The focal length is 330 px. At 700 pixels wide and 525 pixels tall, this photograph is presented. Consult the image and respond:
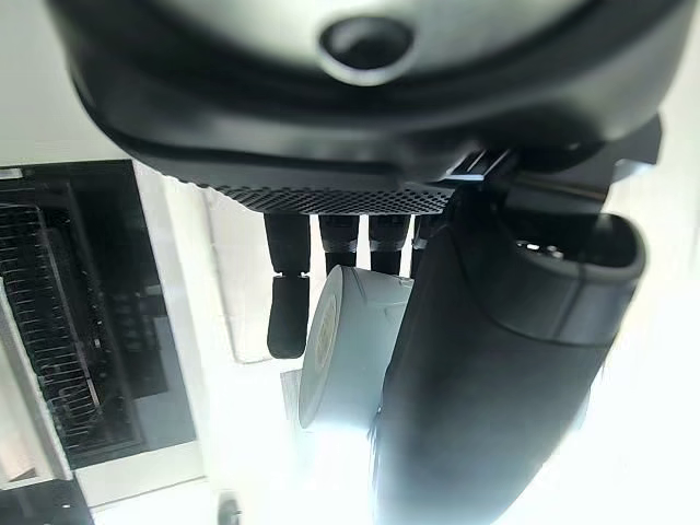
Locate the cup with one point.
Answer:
(345,354)

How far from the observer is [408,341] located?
0.233ft

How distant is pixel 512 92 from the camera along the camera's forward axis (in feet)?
0.146

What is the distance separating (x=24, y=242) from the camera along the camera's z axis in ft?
1.682

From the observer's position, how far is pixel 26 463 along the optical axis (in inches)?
14.78

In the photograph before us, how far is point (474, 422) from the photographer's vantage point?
6.6cm

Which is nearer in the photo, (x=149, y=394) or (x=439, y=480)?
(x=439, y=480)

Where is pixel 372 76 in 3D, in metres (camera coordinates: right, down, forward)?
(0.001, -0.027, 0.045)

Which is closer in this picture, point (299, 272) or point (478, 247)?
point (478, 247)

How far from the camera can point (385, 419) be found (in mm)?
80

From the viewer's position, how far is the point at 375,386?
10.8 cm

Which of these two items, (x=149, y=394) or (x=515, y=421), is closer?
(x=515, y=421)

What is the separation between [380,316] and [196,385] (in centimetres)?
61.1

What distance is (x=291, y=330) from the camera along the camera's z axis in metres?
0.150

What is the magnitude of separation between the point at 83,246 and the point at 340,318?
2.044 ft

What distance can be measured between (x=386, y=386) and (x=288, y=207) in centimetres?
6.5

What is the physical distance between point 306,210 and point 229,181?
2.26 inches

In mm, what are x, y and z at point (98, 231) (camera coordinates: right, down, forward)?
(-435, -71, 541)
